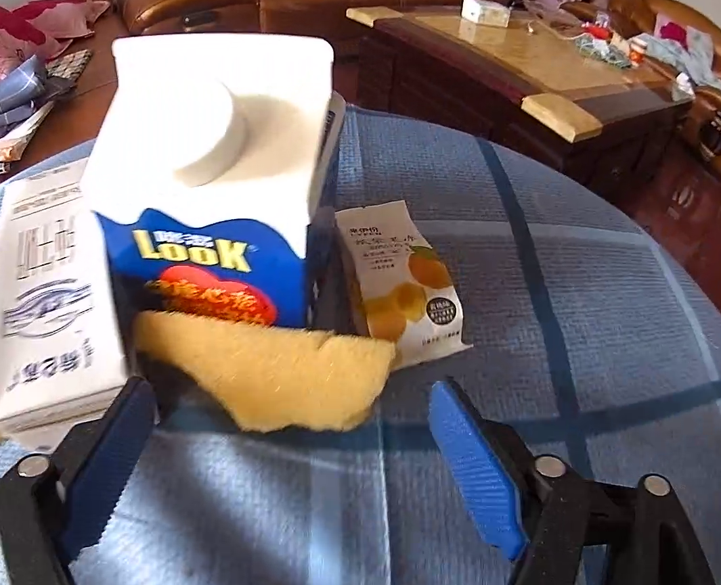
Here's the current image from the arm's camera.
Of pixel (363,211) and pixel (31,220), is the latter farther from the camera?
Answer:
No
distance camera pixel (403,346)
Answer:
~15.4 cm
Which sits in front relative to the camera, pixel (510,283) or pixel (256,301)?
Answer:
Pixel (256,301)
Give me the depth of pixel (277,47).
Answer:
~9.9 cm
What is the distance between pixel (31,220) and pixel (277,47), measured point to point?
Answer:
~13.1 cm
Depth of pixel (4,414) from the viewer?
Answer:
~9.0 cm
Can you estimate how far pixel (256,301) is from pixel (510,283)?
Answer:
~12.0 cm
